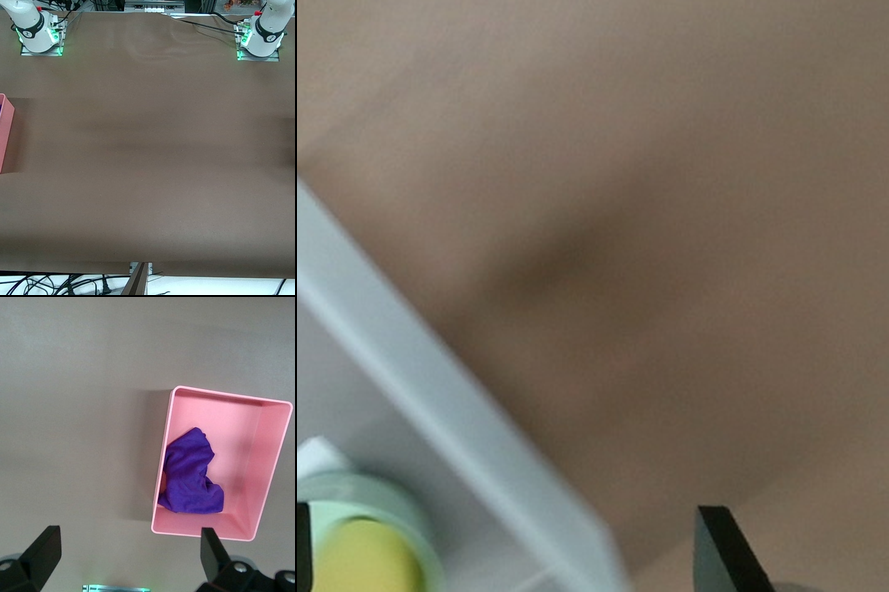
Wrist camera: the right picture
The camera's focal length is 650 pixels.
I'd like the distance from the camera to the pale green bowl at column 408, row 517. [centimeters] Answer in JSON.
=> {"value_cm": 36.7}
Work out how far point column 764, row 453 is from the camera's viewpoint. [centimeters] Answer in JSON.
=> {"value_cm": 41.5}
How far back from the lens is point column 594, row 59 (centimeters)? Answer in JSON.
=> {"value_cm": 32.5}
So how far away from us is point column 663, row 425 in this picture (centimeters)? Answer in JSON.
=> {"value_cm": 39.8}
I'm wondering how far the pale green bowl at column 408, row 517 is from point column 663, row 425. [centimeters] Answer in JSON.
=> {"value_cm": 15.8}
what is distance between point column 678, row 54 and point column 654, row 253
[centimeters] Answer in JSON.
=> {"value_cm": 10.6}
